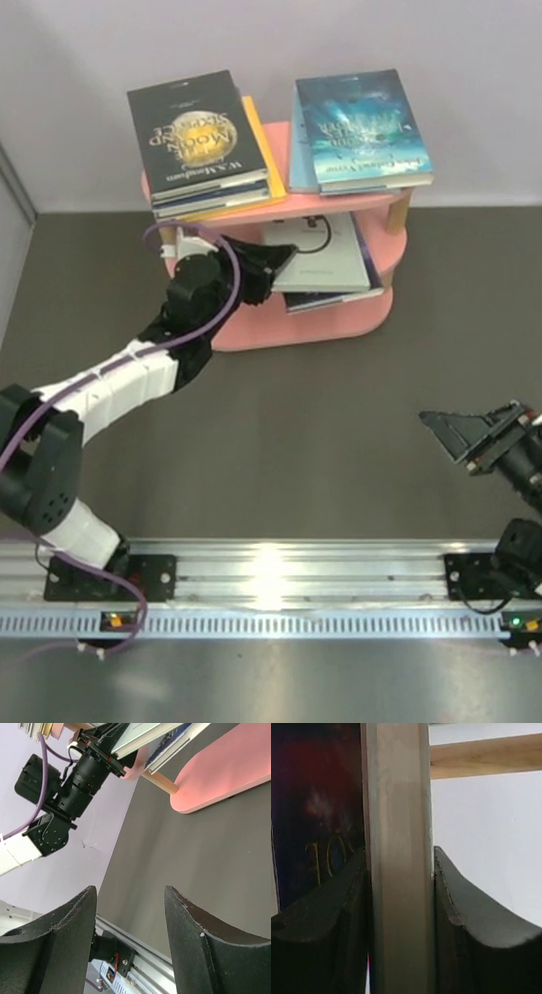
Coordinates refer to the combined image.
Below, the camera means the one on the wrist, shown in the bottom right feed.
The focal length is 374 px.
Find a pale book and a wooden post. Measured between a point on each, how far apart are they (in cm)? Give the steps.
Pale book: pixel (392, 768), depth ~ 10.5 cm
Wooden post: pixel (497, 756), depth ~ 29.6 cm
Difference across the image ~ 8.6 cm
Depth difference = 29.6 - 10.5 = 19.1 cm
Total distance = sqrt(difference across the image**2 + depth difference**2) = sqrt(8.6**2 + 19.1**2) = 20.9 cm
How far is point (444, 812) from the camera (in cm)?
78.2
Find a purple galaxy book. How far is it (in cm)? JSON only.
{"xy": [306, 768], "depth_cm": 15.2}
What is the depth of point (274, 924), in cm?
7.5
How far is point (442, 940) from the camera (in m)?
0.084
